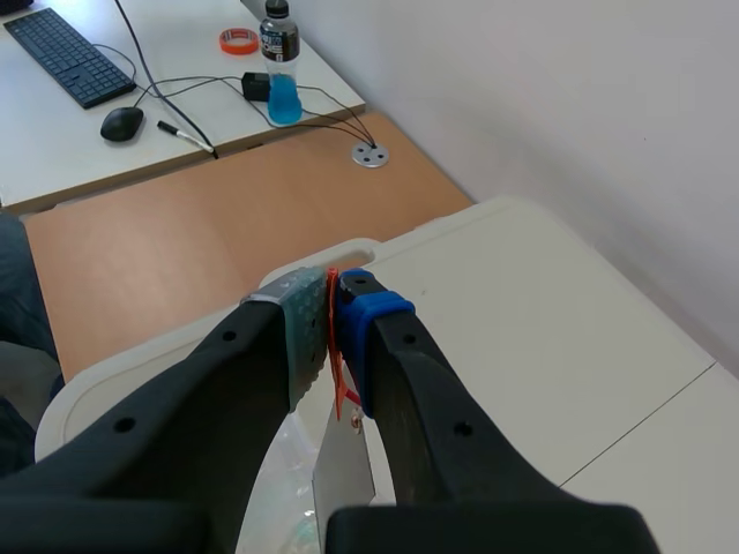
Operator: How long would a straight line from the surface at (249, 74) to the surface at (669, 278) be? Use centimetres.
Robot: About 84.0 centimetres apart.
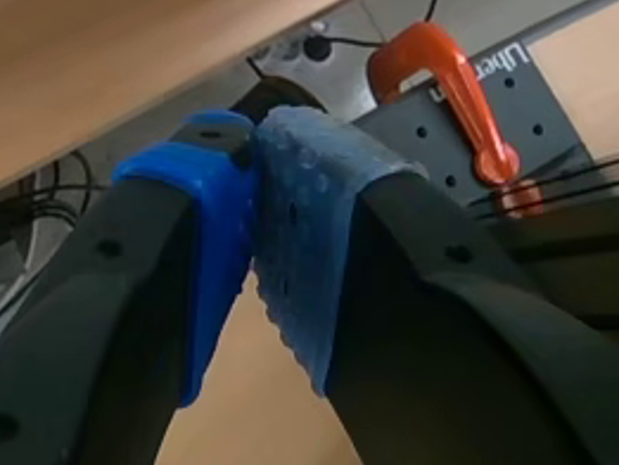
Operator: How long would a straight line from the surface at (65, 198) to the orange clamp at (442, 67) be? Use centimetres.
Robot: About 61.1 centimetres apart.
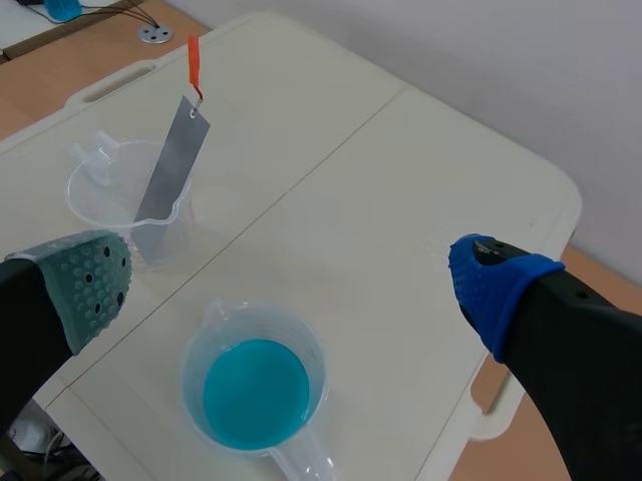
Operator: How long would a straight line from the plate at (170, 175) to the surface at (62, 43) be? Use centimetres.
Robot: About 76.2 centimetres apart.
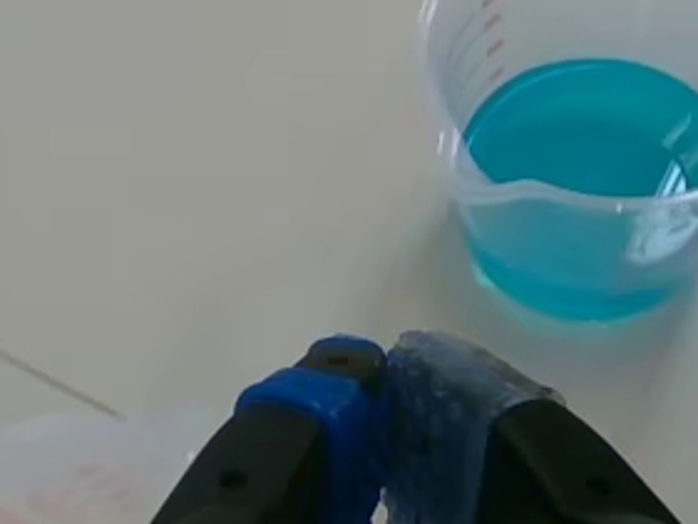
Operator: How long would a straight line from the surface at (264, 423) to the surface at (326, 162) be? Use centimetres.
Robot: About 23.6 centimetres apart.
